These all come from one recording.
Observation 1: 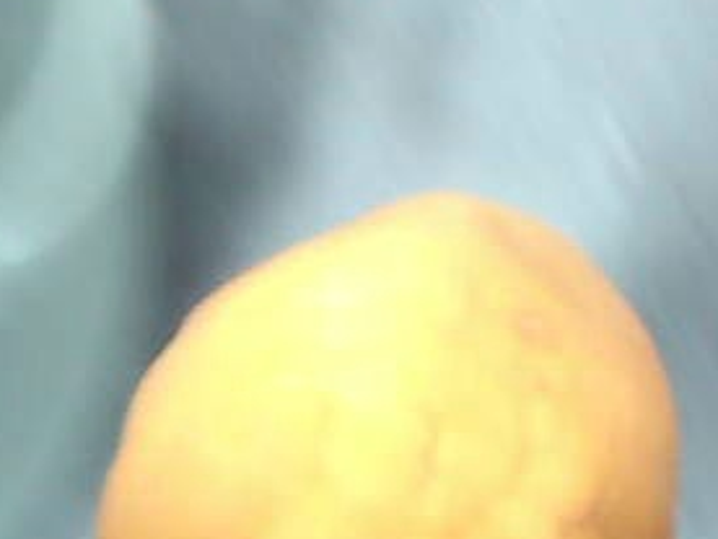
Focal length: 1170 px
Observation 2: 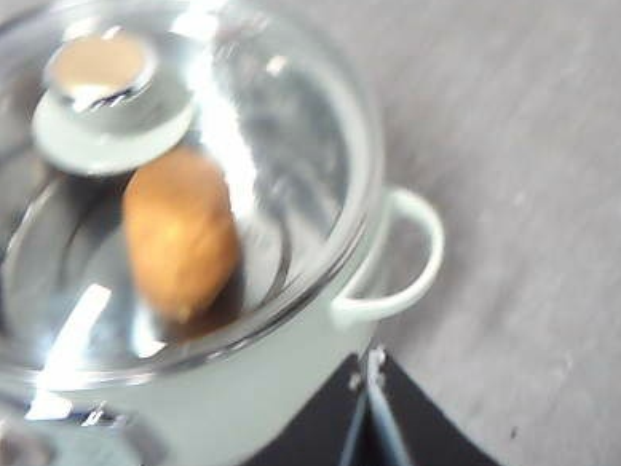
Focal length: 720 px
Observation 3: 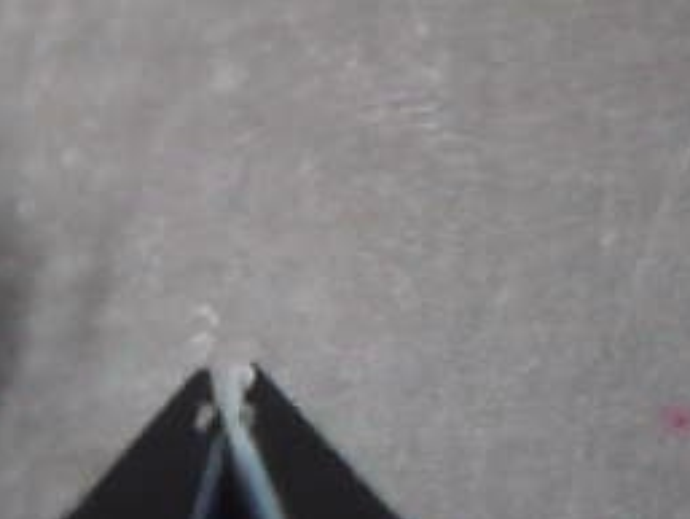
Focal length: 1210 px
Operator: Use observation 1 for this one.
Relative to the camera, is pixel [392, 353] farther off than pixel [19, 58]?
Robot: no
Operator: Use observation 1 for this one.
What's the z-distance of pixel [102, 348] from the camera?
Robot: around 0.272 meters
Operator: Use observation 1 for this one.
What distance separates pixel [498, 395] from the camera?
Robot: around 0.088 meters
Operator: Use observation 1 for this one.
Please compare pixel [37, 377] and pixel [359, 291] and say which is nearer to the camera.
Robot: pixel [359, 291]
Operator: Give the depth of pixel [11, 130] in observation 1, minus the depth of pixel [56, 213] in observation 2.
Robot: -0.243 meters
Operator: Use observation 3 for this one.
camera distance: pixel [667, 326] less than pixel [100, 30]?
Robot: yes
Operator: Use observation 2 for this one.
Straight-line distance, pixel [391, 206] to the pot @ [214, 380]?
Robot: around 0.118 meters
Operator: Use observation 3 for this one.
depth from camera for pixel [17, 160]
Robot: around 0.511 meters
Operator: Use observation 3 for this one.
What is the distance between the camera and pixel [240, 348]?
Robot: around 0.412 meters
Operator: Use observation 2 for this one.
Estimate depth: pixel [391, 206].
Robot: around 0.350 meters
